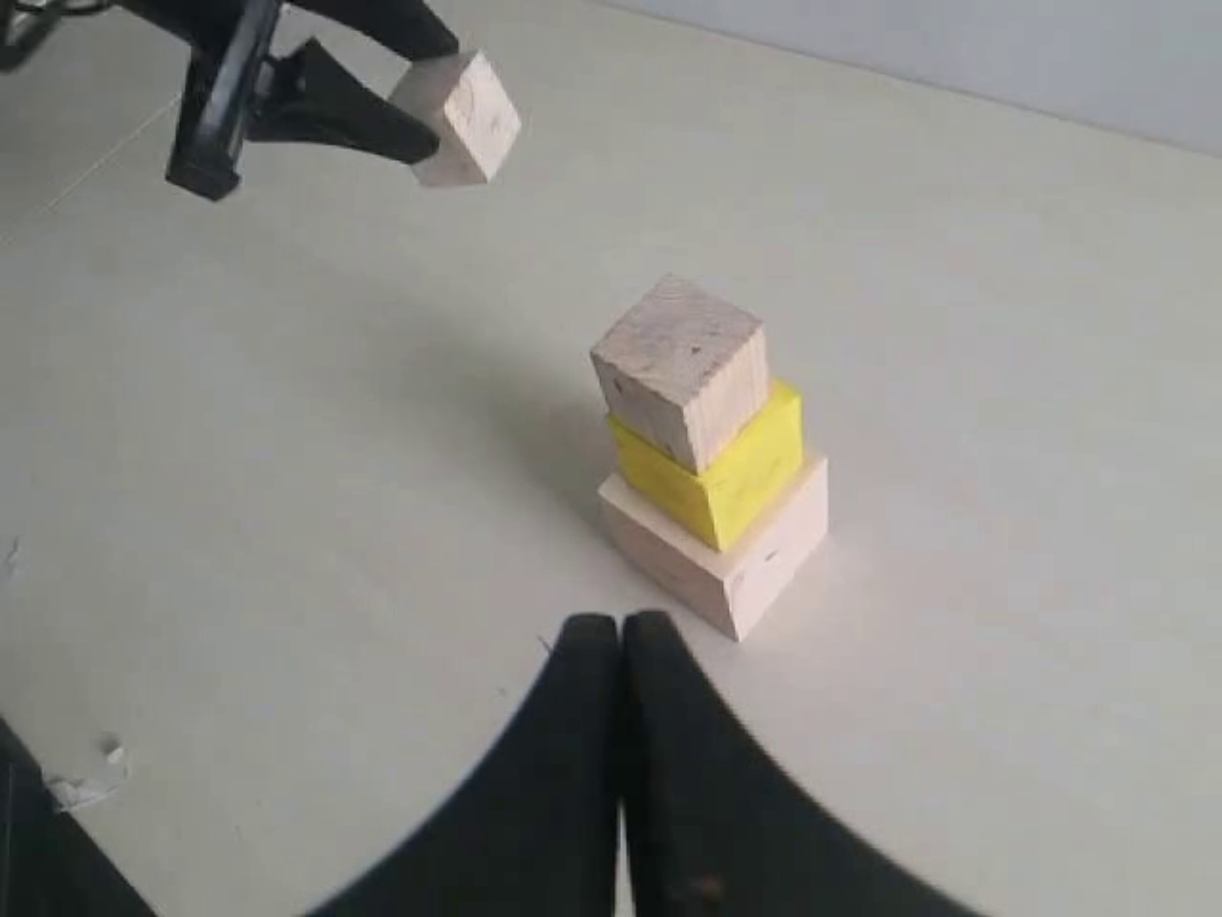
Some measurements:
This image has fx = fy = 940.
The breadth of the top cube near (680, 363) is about 6.6 cm.
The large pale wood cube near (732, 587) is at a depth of 43.9 cm.
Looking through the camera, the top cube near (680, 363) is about 36.0 cm away.
